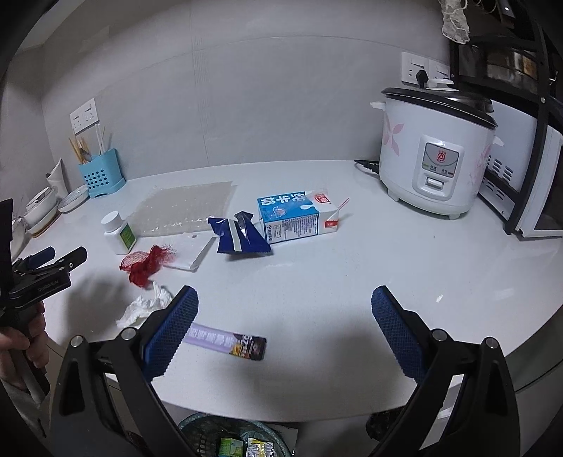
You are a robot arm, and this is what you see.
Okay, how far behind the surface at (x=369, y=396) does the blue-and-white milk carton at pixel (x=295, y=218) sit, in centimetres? 14.9 cm farther.
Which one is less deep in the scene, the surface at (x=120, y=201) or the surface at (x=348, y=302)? The surface at (x=348, y=302) is closer to the camera.
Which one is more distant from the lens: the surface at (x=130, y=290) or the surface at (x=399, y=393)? The surface at (x=130, y=290), it's more distant.
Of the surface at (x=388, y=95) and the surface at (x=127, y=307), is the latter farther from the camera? No
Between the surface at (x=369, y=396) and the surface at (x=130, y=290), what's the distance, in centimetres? That's roughly 31.5 cm.
